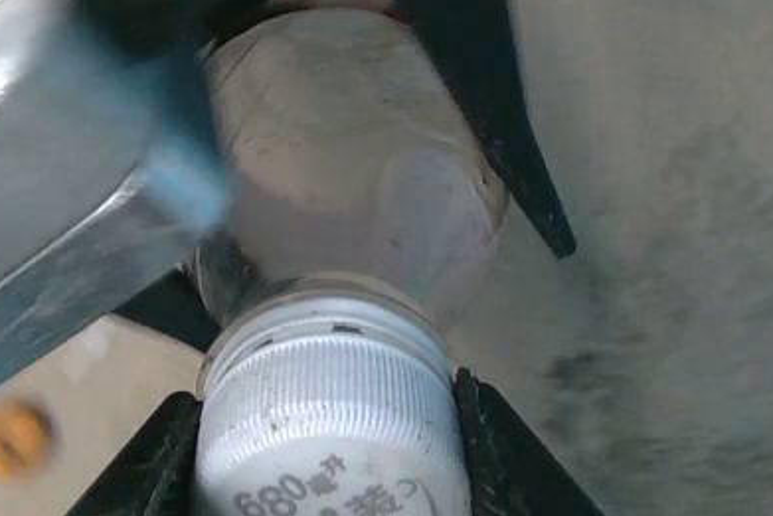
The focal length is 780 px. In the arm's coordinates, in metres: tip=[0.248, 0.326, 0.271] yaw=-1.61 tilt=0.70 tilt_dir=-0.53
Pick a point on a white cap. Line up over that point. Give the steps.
White cap: at (325, 487)
Where the gripper would land: (332, 427)
Gap right in the image ≈ -0.008 m
Gap up in the image ≈ -0.002 m
Image right, in the arm's axes = (cos(yaw), sin(yaw)) = (cos(-1.61), sin(-1.61)) = (-0.039, -0.999)
Image up, in the arm's axes = (-sin(yaw), cos(yaw)) = (0.999, -0.039)
Move = gap right * image right + gap up * image up = -0.008 * (-0.039, -0.999) + (-0.002) * (0.999, -0.039) = (-0.002, 0.008) m
Target = tip + move = (0.248, 0.326) + (-0.002, 0.008) = (0.246, 0.334) m
Distance to move = sqrt((-0.002)^2 + 0.008^2) = 0.008 m
Already lined up (within 0.02 m)? 0.008 < 0.02, so yes
